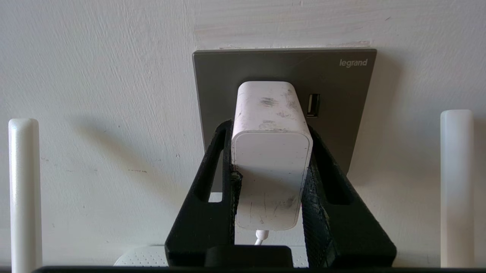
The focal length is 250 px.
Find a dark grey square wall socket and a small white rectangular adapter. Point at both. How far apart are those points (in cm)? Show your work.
Dark grey square wall socket: at (341, 87), depth ≈ 11.2 cm
Small white rectangular adapter: at (270, 151), depth ≈ 8.4 cm
Difference across the image ≈ 4.5 cm
Depth difference = 11.2 - 8.4 = 2.8 cm
Straight-line distance = √(difference across the image² + depth difference²) = √(4.5² + 2.8²) = 5.3 cm
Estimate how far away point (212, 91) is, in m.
0.117
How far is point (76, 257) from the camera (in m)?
0.201
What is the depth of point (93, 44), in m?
0.119
